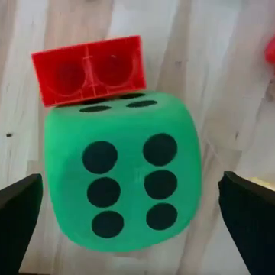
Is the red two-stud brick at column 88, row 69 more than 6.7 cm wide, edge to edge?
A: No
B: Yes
A
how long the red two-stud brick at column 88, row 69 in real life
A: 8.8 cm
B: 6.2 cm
B
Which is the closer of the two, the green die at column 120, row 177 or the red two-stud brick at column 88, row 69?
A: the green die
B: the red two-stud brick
A
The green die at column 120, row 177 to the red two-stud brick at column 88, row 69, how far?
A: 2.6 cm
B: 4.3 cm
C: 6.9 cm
C
